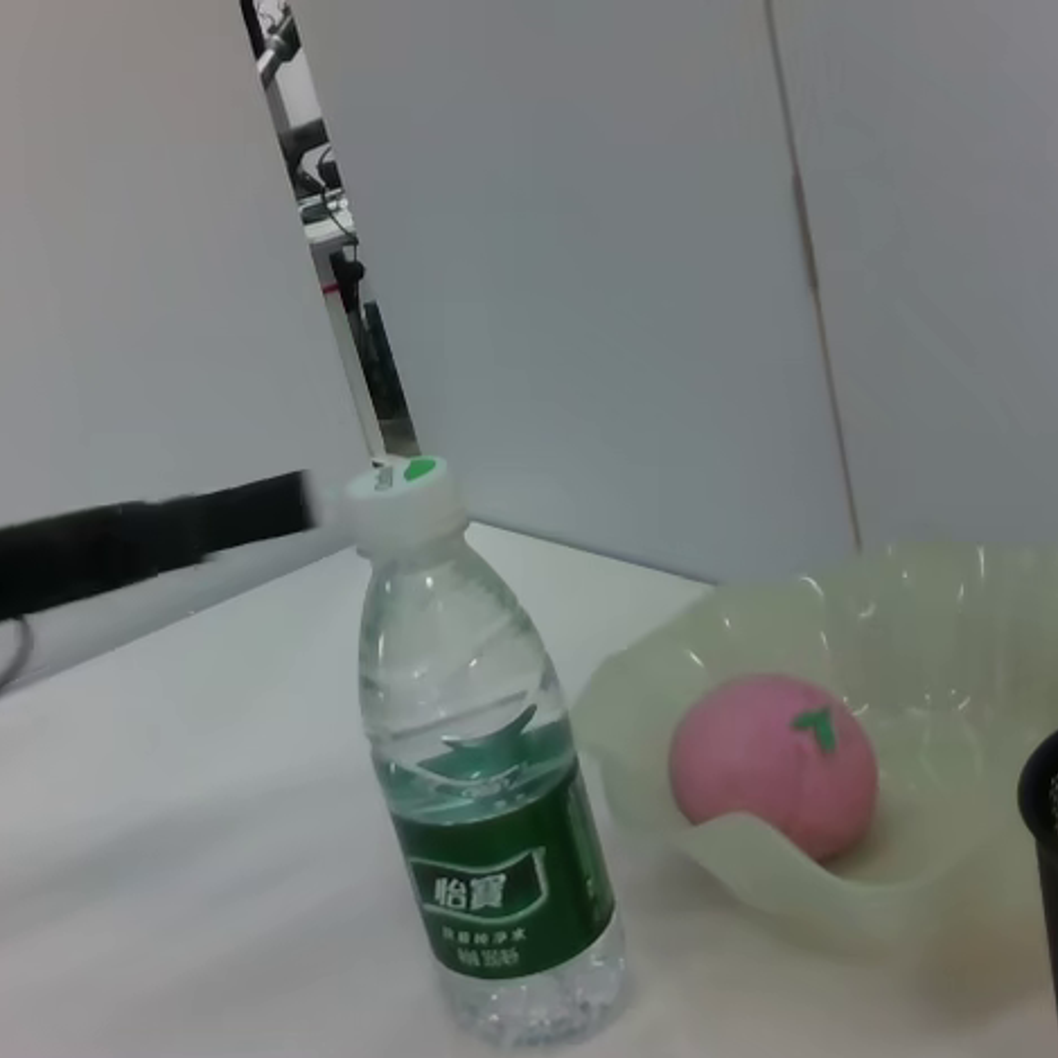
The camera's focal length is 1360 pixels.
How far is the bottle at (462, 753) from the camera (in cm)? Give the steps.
Real size ≈ 5.9 cm
Opposite edges: (378, 776), (570, 726)
Size in the image = √((570 − 378)² + (776 − 726)²) = 198 px
Distance = focal length × real size / size in the image = 1360 × 5.9 / 198 = 40.5 cm
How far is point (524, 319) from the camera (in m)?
0.775
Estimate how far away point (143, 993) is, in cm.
50.4
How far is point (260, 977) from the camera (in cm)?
49.4
